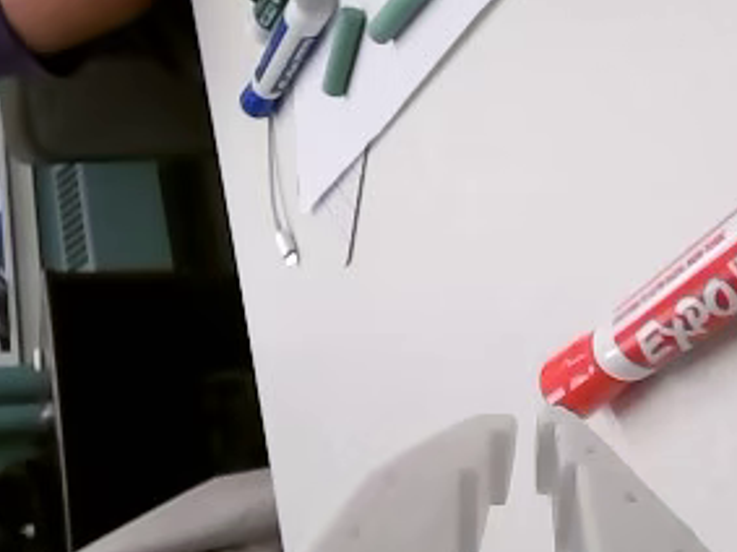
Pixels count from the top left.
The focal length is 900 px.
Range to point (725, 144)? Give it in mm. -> 187
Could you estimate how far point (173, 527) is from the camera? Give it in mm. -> 1358
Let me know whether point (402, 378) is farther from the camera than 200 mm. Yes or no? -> Yes
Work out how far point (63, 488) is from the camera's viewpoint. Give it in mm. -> 1749
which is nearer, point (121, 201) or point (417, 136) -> point (417, 136)
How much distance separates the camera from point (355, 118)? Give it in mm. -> 383
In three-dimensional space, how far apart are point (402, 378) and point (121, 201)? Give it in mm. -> 2391
